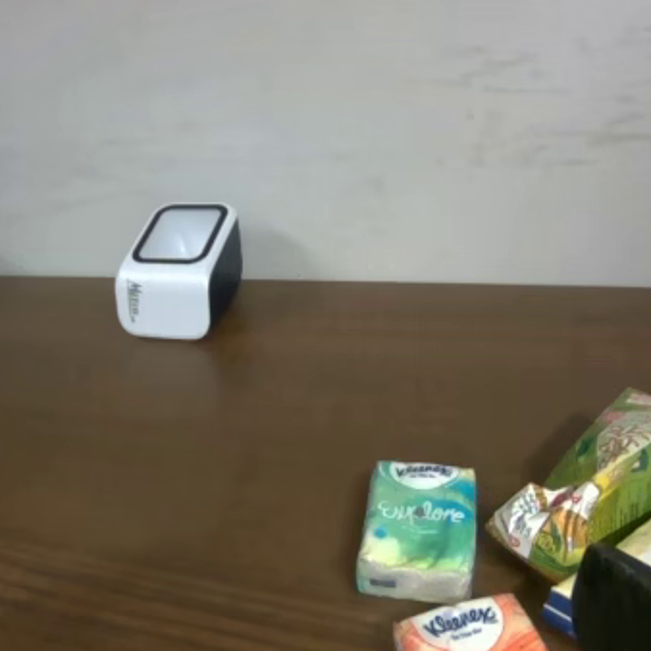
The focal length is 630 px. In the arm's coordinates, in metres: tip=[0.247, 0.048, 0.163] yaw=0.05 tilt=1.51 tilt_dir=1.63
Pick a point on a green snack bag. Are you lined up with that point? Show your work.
Green snack bag: pixel (644, 453)
Spot straight below the gripper: below the image
Gap right in the image ≈ 0.162 m
Gap up in the image ≈ 0.165 m
Image right, in the arm's axes = (cos(yaw), sin(yaw)) = (cos(0.05), sin(0.05)) = (0.999, 0.050)
Image up, in the arm's axes = (-sin(yaw), cos(yaw)) = (-0.050, 0.999)
Move = gap right × image right + gap up × image up = 0.162 × (0.999, 0.050) + 0.165 × (-0.050, 0.999) = (0.154, 0.173) m
Goal = tip + move = (0.247, 0.048) + (0.154, 0.173) = (0.401, 0.221) m
Length of the move = √(0.154² + 0.173²) = 0.232 m
Lined up (within 0.02 m)? 0.232 ≥ 0.02, so no
